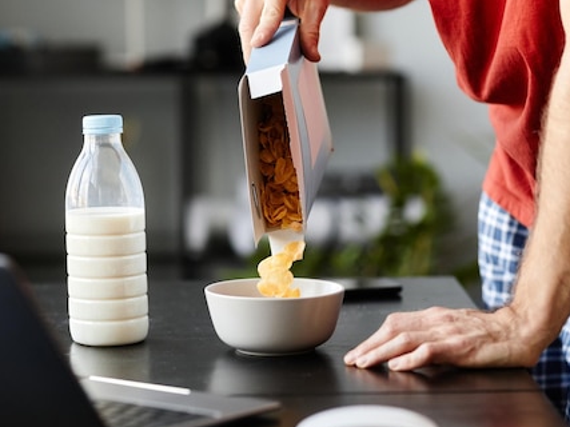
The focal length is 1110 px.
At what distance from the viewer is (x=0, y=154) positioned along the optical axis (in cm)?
451

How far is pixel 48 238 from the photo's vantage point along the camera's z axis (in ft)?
15.0

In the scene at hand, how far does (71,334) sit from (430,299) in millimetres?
496

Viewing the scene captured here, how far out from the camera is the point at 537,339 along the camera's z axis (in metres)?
1.19

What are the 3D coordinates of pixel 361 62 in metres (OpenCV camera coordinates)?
(0.29, -0.58, 4.24)

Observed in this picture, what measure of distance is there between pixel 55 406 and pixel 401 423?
27 centimetres

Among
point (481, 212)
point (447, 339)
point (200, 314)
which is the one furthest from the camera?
point (481, 212)

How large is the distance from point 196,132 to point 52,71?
686 millimetres

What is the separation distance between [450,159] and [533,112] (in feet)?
9.91

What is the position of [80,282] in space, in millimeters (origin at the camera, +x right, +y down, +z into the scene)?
(-232, 78, 1253)

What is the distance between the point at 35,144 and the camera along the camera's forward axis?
454 cm

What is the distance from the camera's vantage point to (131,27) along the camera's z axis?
451 centimetres

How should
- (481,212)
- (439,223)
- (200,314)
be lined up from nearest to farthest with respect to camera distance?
(200,314) < (481,212) < (439,223)

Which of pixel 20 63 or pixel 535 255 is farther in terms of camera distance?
pixel 20 63

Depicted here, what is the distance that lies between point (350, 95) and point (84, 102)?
1.09 metres

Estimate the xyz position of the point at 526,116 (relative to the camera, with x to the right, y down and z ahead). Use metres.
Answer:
(0.33, -0.13, 1.51)

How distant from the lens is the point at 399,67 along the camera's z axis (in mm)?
4502

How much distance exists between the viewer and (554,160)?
1.26 m

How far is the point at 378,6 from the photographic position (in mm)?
1917

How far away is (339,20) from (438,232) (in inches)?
38.5

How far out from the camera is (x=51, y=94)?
4527mm

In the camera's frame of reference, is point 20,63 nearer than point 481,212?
No

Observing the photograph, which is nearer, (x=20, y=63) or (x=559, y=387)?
(x=559, y=387)
